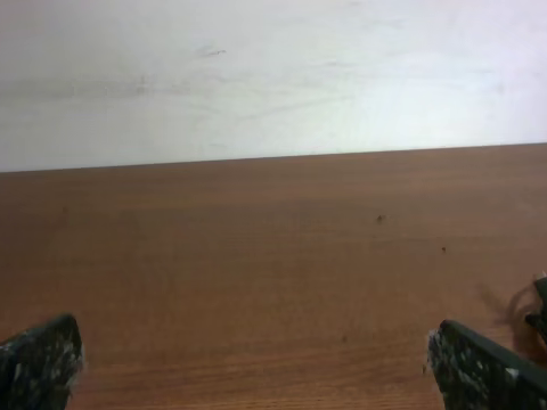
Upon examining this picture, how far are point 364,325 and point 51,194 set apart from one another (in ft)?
1.544

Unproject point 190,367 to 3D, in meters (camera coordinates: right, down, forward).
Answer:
(-0.063, 0.123, 0.278)

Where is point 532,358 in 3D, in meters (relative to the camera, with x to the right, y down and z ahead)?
(0.195, 0.115, 0.280)

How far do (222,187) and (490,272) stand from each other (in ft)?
1.131

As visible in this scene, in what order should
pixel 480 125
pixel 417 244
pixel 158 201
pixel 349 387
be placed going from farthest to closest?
pixel 480 125 > pixel 158 201 > pixel 417 244 > pixel 349 387

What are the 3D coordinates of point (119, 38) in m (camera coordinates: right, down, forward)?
(-0.220, -0.238, 0.519)

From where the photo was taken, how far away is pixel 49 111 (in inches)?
22.07

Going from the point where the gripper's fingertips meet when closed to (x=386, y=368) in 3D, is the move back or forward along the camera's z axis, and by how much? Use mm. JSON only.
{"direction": "forward", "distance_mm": 180}

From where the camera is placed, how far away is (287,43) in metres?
0.541

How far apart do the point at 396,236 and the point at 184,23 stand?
405mm

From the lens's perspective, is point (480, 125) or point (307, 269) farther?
point (480, 125)

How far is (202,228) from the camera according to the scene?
0.443 m

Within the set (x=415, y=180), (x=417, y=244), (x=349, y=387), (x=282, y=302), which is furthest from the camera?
(x=415, y=180)

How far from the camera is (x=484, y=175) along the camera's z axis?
0.543m

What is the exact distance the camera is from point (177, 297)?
342 mm

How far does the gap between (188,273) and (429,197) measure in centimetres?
32.6

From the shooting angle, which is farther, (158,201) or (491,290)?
(158,201)

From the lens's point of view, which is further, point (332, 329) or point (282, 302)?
point (282, 302)

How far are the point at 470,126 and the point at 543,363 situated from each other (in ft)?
1.470

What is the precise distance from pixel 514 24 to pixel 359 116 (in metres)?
0.256

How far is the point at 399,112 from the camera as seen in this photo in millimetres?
605

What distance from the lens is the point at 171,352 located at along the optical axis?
0.289 meters

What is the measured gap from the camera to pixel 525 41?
1.854ft

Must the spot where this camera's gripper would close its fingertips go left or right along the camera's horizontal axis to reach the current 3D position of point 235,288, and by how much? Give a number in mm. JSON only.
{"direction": "left", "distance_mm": 33}

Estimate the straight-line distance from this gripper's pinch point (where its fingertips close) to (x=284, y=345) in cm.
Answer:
21.4

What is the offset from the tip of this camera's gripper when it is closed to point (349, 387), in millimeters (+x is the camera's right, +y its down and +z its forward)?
(57, 96, 167)

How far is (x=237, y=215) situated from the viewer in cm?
46.5
